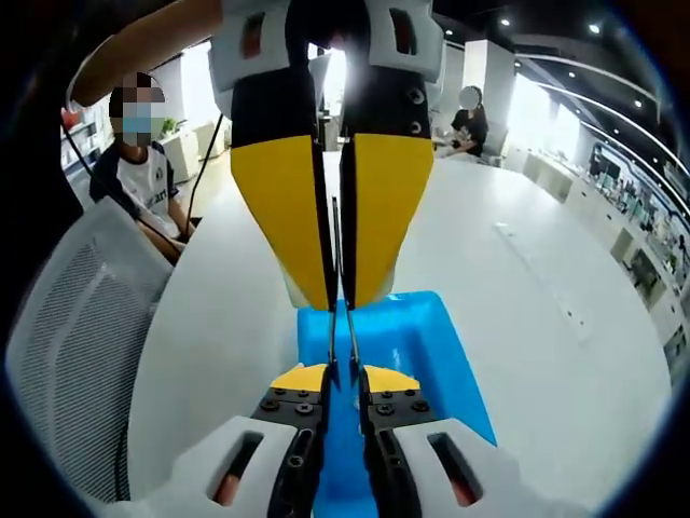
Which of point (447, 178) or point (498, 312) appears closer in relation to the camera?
point (498, 312)

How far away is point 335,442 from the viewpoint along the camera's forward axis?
137 mm

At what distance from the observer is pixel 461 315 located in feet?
0.769

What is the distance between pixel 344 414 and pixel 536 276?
0.355m

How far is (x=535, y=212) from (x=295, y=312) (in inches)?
26.36

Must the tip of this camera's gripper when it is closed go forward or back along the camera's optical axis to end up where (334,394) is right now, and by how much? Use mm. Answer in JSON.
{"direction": "forward", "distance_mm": 44}

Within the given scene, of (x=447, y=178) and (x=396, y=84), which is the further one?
(x=447, y=178)

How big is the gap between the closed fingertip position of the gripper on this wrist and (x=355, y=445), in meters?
0.079

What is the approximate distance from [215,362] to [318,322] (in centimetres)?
11.6

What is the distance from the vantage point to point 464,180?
0.564m

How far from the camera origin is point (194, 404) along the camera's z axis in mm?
145

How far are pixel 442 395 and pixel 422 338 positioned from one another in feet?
0.199

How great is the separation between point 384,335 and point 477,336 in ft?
0.352

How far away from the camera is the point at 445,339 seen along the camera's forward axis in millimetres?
168

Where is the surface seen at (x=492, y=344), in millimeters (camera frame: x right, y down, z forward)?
(159, 89, 204)

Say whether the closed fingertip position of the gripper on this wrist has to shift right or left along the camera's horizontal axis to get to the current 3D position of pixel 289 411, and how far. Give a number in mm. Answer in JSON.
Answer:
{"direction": "left", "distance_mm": 24}

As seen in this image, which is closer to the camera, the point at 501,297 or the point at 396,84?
the point at 396,84

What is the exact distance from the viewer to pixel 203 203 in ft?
6.378

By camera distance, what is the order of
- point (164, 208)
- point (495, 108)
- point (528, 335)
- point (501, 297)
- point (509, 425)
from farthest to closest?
1. point (495, 108)
2. point (164, 208)
3. point (501, 297)
4. point (528, 335)
5. point (509, 425)

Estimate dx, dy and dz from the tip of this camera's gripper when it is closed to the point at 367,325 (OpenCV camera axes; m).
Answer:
(0.013, -0.006, 0.076)

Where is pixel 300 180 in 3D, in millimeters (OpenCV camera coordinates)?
(-11, -20, 52)

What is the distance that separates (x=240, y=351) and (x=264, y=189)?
19.6 cm

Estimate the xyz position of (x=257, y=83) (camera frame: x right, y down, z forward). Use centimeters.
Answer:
(-2.4, -4.8, 4.3)

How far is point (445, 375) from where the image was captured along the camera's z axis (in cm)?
16.1

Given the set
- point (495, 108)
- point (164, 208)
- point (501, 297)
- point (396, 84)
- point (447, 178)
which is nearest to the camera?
point (396, 84)

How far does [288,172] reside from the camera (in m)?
0.051

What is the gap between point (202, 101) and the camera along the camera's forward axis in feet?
8.686
